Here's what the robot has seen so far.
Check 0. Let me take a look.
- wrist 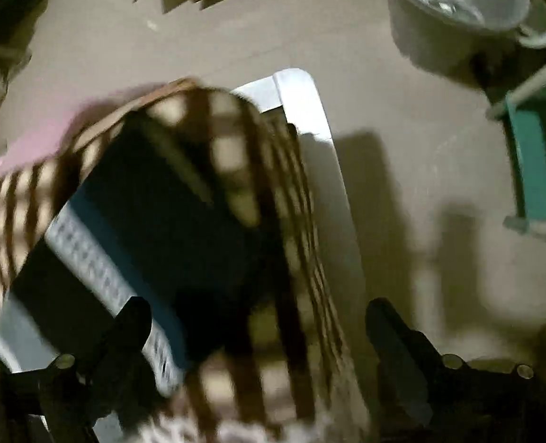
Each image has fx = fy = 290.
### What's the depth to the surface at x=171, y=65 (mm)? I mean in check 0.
525mm

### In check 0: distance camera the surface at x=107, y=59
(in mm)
588mm

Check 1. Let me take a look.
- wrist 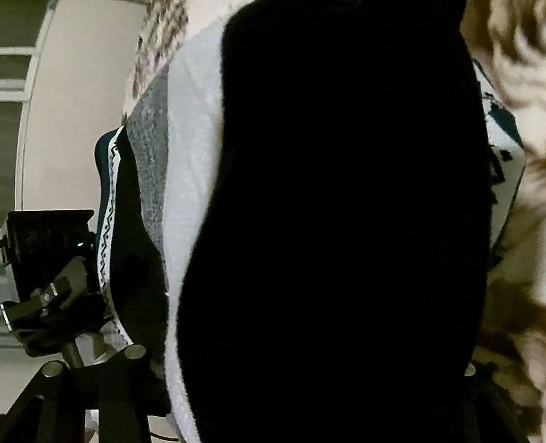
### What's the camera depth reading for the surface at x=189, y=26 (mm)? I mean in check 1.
489mm

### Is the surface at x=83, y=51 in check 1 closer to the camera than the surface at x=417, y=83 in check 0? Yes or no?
no

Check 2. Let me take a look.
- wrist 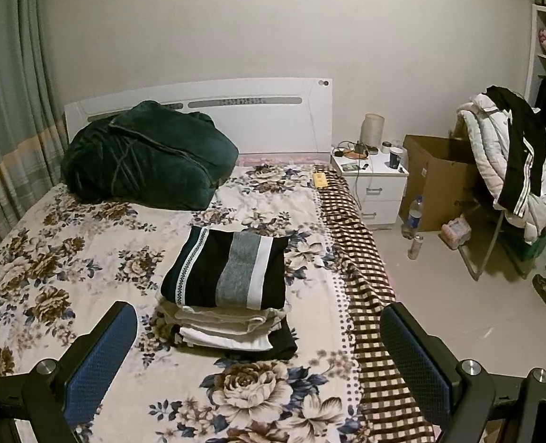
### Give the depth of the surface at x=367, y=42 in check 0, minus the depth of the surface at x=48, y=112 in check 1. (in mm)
-661mm

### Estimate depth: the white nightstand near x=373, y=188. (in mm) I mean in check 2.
1734mm

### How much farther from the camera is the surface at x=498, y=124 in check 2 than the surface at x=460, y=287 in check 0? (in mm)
865mm

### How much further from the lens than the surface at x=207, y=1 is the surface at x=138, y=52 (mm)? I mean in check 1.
517mm

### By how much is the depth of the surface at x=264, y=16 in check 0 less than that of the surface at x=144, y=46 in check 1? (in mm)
403mm

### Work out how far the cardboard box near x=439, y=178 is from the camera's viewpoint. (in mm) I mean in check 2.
1635mm

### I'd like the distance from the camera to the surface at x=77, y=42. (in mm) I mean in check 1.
1016mm

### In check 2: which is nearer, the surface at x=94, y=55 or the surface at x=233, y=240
the surface at x=233, y=240

